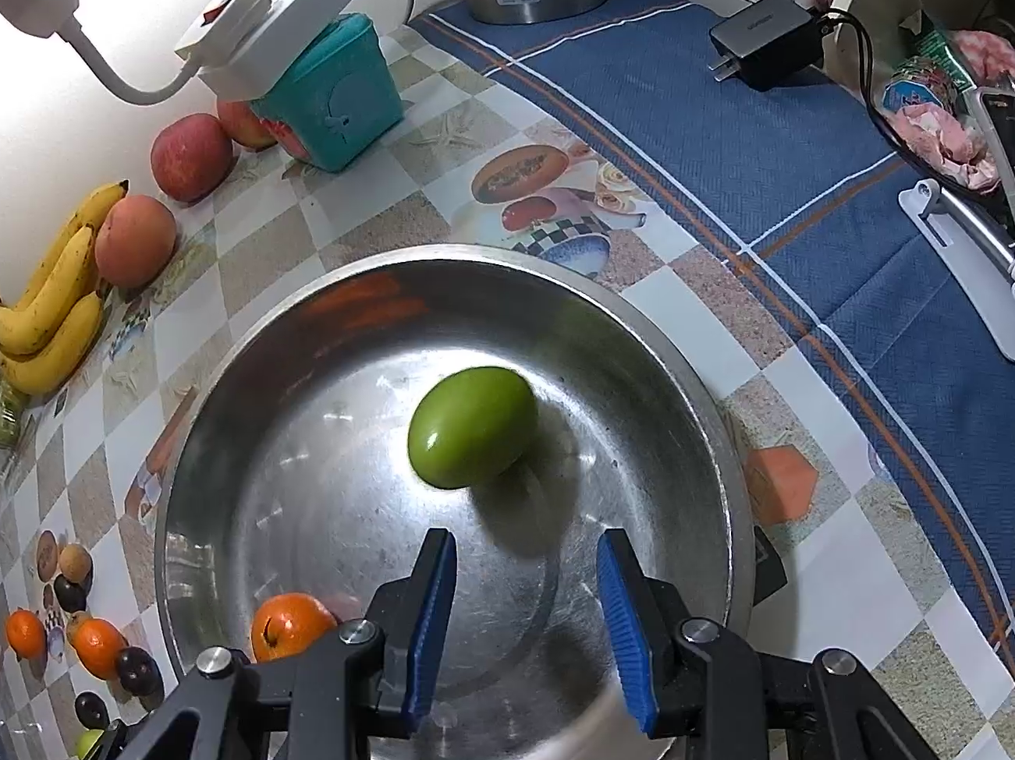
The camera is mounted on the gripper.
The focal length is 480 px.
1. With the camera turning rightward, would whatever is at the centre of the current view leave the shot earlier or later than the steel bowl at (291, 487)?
later
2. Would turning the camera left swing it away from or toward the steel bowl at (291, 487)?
toward
